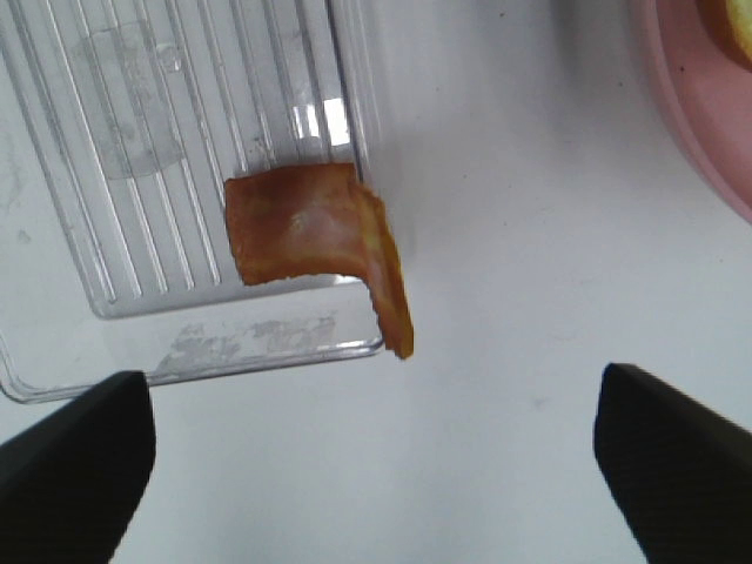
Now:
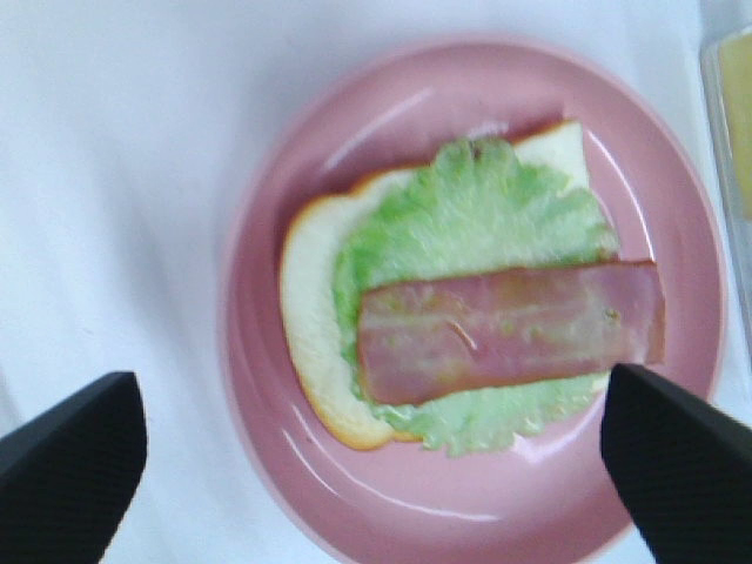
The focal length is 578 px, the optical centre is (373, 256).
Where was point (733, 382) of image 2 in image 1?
out of view
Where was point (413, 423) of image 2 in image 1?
out of view
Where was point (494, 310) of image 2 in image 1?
out of view
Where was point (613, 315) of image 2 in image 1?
out of view
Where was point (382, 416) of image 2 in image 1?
out of view
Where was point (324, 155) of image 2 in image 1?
out of view
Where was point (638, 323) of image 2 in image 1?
out of view
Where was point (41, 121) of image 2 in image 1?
out of view
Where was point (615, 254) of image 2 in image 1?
out of view
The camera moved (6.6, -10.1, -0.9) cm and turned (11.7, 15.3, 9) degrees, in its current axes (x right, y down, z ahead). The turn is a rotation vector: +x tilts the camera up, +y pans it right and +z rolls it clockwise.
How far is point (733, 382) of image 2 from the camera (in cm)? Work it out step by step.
Match in image 1: out of view, so can't triangulate
Depth ≈ 28.8 cm
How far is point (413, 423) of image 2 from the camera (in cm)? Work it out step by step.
Match in image 1: out of view, so can't triangulate
Depth ≈ 21.8 cm
